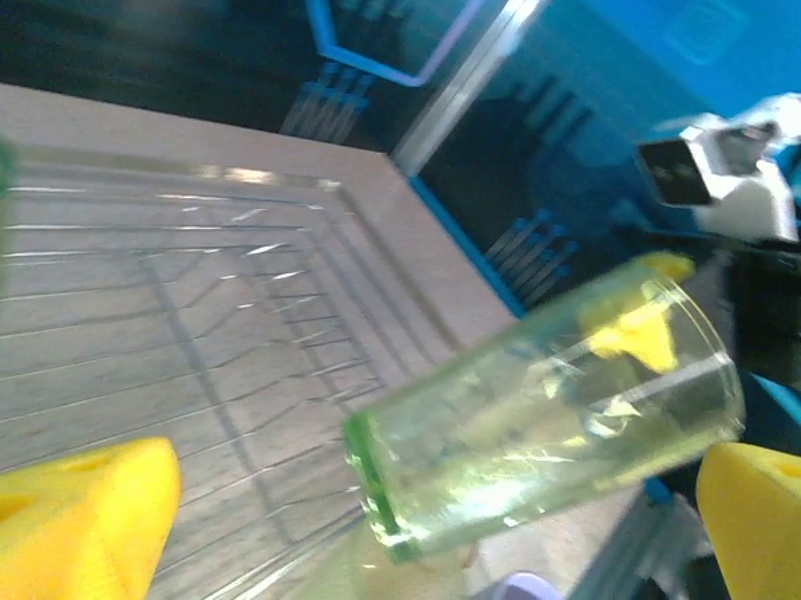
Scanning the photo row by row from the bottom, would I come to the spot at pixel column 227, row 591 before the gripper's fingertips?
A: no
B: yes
B
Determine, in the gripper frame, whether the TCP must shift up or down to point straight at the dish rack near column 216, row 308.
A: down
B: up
A
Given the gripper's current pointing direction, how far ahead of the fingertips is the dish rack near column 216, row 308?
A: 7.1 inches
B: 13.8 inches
B
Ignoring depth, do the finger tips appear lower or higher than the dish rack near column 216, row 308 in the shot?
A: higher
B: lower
B
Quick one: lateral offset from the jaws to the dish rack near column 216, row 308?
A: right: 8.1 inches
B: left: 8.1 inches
B
